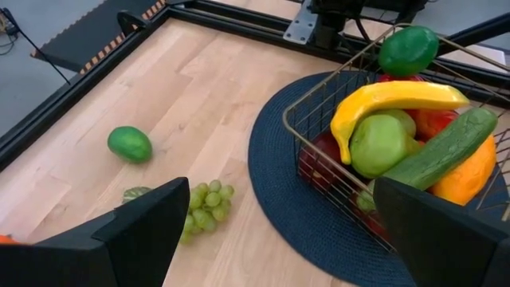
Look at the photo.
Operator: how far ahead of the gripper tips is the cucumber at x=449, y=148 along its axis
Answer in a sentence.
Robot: Counting only the direction the gripper points, the cucumber at x=449, y=148 is ahead of the jaw tips by 141mm.
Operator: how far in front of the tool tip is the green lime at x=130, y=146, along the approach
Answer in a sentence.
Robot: In the gripper's forward direction, the gap from the tips to the green lime at x=130, y=146 measures 241mm.
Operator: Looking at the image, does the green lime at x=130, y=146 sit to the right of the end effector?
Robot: no
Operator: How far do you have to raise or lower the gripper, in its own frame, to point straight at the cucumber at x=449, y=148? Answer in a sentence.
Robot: The gripper's vertical error to the cucumber at x=449, y=148, expressed in its own frame, is 33mm down.
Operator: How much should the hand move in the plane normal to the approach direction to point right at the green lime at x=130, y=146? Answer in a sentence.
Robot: In the gripper's frame, pointing the fingers straight at the green lime at x=130, y=146 calls for a shift of 189mm left and 68mm down.
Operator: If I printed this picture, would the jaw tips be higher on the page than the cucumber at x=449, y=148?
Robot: No.
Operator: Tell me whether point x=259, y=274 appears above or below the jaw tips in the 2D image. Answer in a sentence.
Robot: In the 2D image, point x=259, y=274 is below the jaw tips.
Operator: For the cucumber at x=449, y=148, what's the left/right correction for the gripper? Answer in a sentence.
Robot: The off-center distance of the cucumber at x=449, y=148 from the gripper centerline is 179mm right.
